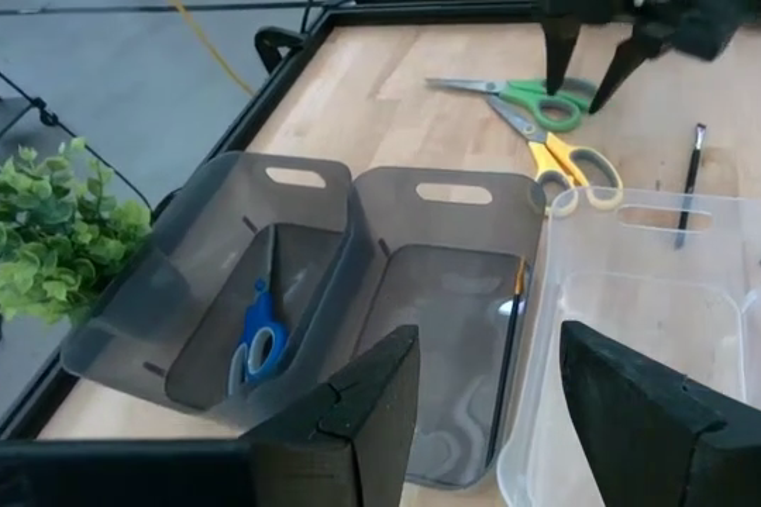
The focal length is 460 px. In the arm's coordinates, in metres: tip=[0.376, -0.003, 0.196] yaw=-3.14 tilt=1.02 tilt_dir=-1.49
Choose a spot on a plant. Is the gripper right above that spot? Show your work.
Plant: pixel (66, 234)
Where the gripper would land: (508, 499)
Error right in the image ≈ -0.271 m
Error up in the image ≈ 0.140 m
Image right, in the arm's axes = (cos(yaw), sin(yaw)) = (cos(-3.14), sin(-3.14)) = (-1.000, -0.002)
Image up, in the arm's axes = (-sin(yaw), cos(yaw)) = (0.002, -1.000)
Move = error right * image right + error up * image up = -0.271 * (-1.000, -0.002) + 0.140 * (0.002, -1.000) = (0.271, -0.139) m
Target = tip + move = (0.376, -0.003) + (0.271, -0.139) = (0.647, -0.142) m
Distance to move = sqrt(0.271^2 + (-0.139)^2) = 0.305 m
Lined up (within 0.02 m)? 0.305 >= 0.02, so no
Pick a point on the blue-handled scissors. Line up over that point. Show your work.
Blue-handled scissors: pixel (264, 342)
Where the gripper would land: (508, 499)
Error right in the image ≈ -0.160 m
Error up in the image ≈ 0.096 m
Image right, in the arm's axes = (cos(yaw), sin(yaw)) = (cos(-3.14), sin(-3.14)) = (-1.000, -0.002)
Image up, in the arm's axes = (-sin(yaw), cos(yaw)) = (0.002, -1.000)
Move = error right * image right + error up * image up = -0.160 * (-1.000, -0.002) + 0.096 * (0.002, -1.000) = (0.160, -0.096) m
Target = tip + move = (0.376, -0.003) + (0.160, -0.096) = (0.536, -0.099) m
Distance to move = sqrt(0.160^2 + (-0.096)^2) = 0.187 m
Lined up before the move (within 0.02 m)? 0.187 >= 0.02, so no
